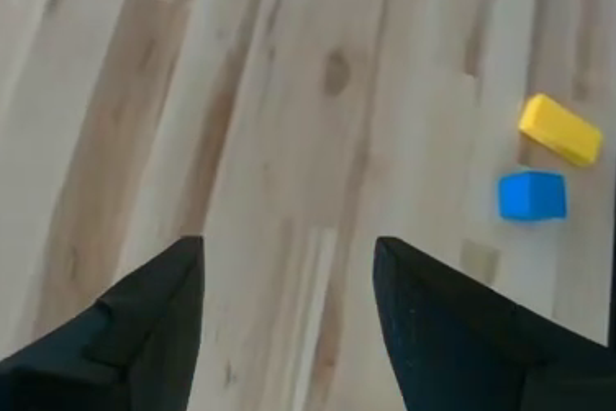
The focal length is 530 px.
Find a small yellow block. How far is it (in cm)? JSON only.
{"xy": [549, 123], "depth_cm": 40.2}
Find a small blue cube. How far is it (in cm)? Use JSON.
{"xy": [531, 190], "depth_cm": 36.7}
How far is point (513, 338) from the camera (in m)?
0.067
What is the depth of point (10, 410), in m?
0.035
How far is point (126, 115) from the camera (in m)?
0.334
